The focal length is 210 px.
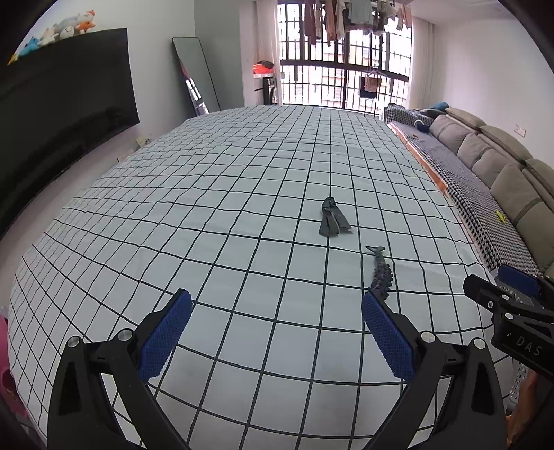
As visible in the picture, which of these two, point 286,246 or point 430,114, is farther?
point 430,114

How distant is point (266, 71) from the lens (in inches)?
102.43

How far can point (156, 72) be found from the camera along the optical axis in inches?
47.42

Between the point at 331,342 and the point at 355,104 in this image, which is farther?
the point at 355,104

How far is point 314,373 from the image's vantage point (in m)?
0.14

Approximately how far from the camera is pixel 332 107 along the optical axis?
3265mm

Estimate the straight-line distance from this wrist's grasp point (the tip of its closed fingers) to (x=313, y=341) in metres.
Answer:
0.07

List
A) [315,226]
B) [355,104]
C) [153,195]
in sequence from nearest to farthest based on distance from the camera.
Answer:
[315,226], [153,195], [355,104]

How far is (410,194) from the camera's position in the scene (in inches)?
12.57

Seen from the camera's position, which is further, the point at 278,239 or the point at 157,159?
the point at 157,159

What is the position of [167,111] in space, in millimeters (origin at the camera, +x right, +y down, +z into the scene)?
(-1002, -1085, 1499)

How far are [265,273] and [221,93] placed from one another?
92.75 inches

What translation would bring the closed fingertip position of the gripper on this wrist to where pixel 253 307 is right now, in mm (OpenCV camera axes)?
(-22, 34, 53)

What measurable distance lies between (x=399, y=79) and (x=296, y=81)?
1882 millimetres

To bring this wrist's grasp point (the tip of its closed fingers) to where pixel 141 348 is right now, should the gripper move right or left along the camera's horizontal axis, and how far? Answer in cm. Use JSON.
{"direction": "left", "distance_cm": 5.0}

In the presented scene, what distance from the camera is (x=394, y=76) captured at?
2518 millimetres

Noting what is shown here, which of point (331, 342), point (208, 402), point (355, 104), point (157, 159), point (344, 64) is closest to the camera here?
point (208, 402)

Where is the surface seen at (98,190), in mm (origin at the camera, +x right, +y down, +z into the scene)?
(-444, -102, 378)

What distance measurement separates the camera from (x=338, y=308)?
0.591 feet

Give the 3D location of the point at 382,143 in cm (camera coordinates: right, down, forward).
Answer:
(29.5, -24.9, 51.1)

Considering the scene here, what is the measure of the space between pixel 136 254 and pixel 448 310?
378 millimetres

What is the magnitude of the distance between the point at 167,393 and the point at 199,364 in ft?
0.14

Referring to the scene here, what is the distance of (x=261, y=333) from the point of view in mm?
165

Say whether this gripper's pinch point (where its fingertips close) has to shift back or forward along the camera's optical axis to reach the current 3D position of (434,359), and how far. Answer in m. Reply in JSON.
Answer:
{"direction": "back", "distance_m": 0.081}

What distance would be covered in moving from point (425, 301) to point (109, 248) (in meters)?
0.41

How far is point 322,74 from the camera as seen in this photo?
2923mm

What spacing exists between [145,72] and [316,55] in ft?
9.56
